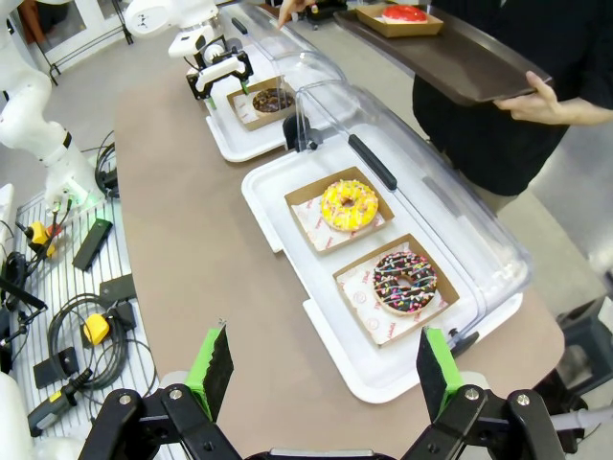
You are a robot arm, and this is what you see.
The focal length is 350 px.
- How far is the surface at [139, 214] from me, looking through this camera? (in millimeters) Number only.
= 650
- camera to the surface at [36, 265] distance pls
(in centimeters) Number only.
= 75.3
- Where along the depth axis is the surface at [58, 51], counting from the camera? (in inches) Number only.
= 111.8
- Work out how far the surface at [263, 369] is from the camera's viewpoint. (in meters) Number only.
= 0.474
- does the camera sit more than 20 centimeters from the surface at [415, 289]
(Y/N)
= Y.
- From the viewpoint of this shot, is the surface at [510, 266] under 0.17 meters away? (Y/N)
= N.
